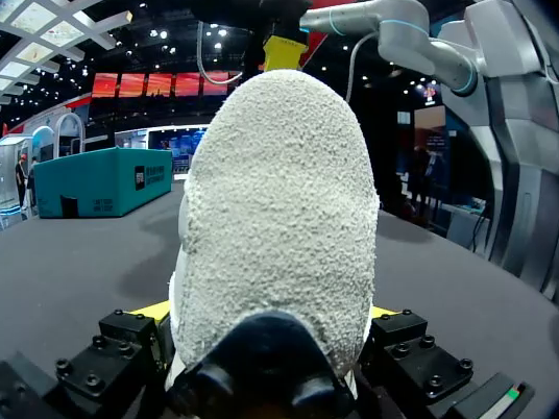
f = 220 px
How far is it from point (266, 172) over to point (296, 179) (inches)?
0.4 inches
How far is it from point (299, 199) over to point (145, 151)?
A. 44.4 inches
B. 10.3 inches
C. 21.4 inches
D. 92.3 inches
C.
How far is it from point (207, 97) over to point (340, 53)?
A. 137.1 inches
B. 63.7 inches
A.
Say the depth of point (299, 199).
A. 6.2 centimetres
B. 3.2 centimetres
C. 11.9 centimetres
A.
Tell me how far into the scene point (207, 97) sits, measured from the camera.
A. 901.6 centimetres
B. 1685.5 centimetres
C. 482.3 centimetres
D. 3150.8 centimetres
C.
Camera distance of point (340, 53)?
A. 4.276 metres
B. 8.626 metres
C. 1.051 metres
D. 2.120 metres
A.
